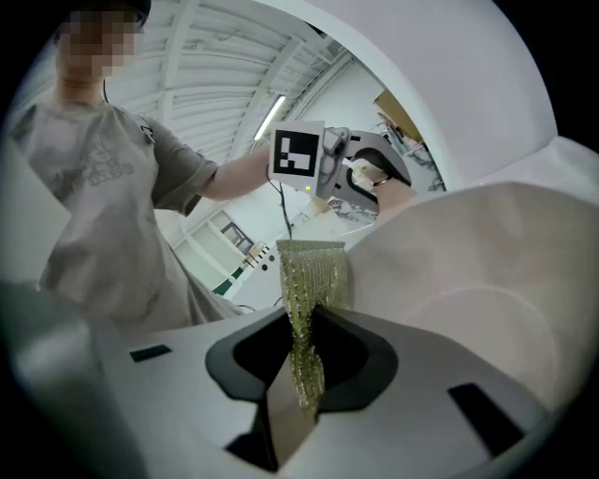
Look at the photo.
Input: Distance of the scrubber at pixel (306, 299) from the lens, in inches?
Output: Approx. 3.7 inches
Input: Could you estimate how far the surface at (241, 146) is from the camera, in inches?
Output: Approx. 116.4 inches
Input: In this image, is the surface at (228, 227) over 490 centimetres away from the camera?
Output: No
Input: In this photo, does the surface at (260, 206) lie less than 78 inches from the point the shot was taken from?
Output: No
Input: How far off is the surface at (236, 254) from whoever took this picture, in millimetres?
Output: Approx. 3524 millimetres
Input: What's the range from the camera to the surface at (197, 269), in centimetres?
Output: Approx. 313.4 centimetres
